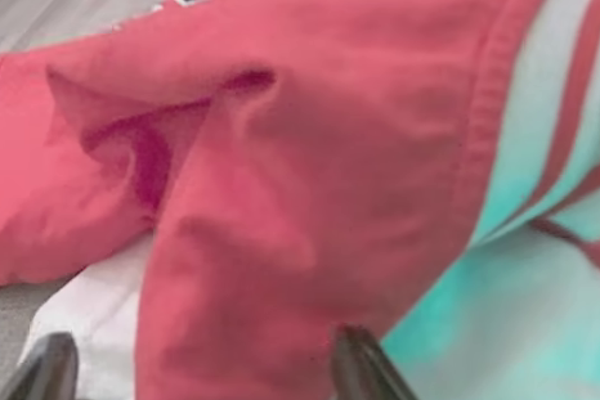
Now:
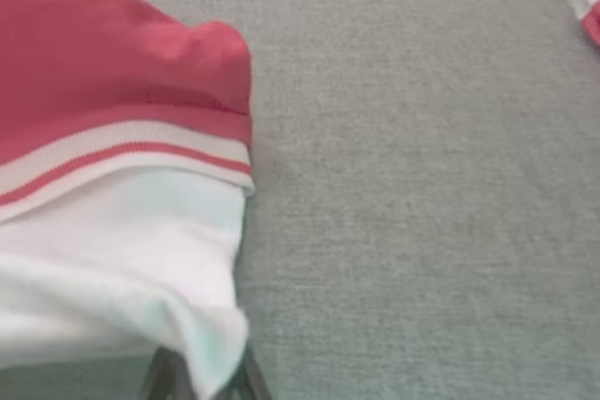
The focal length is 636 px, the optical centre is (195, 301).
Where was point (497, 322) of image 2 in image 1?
out of view
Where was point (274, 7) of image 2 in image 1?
out of view
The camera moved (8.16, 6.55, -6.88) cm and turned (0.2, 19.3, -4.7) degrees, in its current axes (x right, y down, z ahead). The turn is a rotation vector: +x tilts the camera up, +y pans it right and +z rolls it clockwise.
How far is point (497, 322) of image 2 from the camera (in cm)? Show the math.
Match in image 1: out of view, so can't triangulate
Estimated depth ≈ 14.0 cm
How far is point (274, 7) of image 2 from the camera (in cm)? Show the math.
Match in image 1: out of view, so can't triangulate
Estimated depth ≈ 25.2 cm
